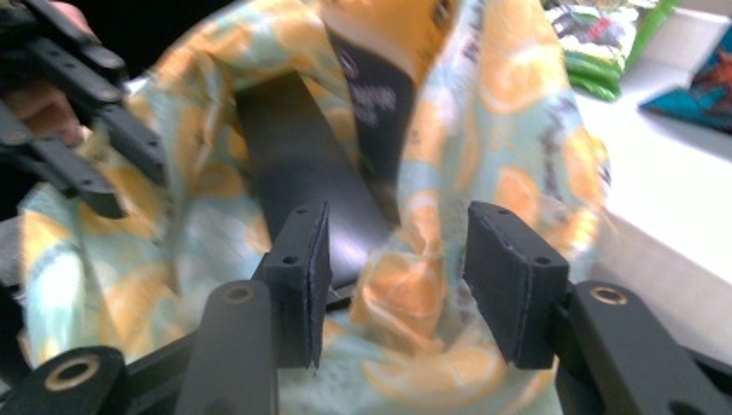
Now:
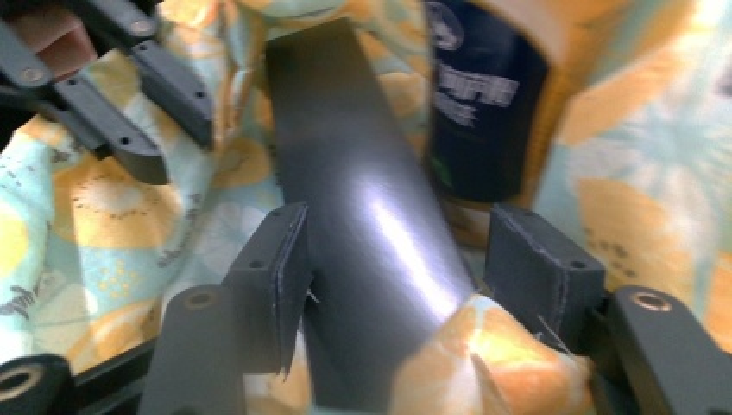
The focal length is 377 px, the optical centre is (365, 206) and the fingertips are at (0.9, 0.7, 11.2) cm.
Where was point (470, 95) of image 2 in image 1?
[372, 106]
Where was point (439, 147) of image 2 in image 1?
[362, 146]
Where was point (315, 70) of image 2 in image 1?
[272, 105]
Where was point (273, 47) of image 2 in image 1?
[242, 96]
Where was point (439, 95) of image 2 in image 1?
[357, 110]
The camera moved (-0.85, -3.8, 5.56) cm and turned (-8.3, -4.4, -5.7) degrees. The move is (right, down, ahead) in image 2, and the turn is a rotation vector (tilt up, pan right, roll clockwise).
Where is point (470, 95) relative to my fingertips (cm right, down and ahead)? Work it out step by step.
Same point in image 1: (372, 106)
Lens distortion: small
Without the rotation = (372, 106) rotated by (8.3, 4.4, 5.7) degrees = (415, 47)
Disparity in x = 415 − 470 = -55 px
Pixels from centre = 415 − 365 = 50 px
Depth = (focal length × move right − pixels from centre × move ahead) ÷ disparity = (377 × (-0.85) − 50 × 5.56) ÷ (-55) = (-320.45 − 278) ÷ (-55) = -598.45 ÷ (-55) = 10.9 cm
Right of the camera = (x − centre x) × depth ÷ focal length = (470 − 365) × 10.9 ÷ 377 = 3.0 cm
Down from the camera = (y − centre y) × depth ÷ focal length = (95 − 206) × 10.9 ÷ 377 = -3.2 cm
Offset = (right, down, depth) − fingertips = (3.0, -3.2, 10.9) − (0.9, 0.7, 11.2) = (2.1, -3.9, -0.3) cm
Is that point where the fingertips would close? no
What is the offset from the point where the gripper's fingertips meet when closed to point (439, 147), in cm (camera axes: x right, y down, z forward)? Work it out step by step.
Same point in image 1: (362, 146)
Lens distortion: small
Without the rotation = (362, 146) rotated by (8.3, 4.4, 5.7) degrees = (400, 90)
Disparity in y = 90 − 147 = -57 px
Pixels from centre = 90 − 206 = -116 px
Depth = (focal length × move down − pixels from centre × move ahead) ÷ disparity = (377 × (-3.8) − (-116) × 5.56) ÷ (-57) = (-1432.6 − (-644.96)) ÷ (-57) = -787.64 ÷ (-57) = 13.8 cm
Right of the camera = (x − centre x) × depth ÷ focal length = (439 − 365) × 13.8 ÷ 377 = 2.7 cm
Down from the camera = (y − centre y) × depth ÷ focal length = (147 − 206) × 13.8 ÷ 377 = -2.2 cm
Offset = (right, down, depth) − fingertips = (2.7, -2.2, 13.8) − (0.9, 0.7, 11.2) = (1.8, -2.9, 2.6) cm
Is that point where the fingertips would close? no
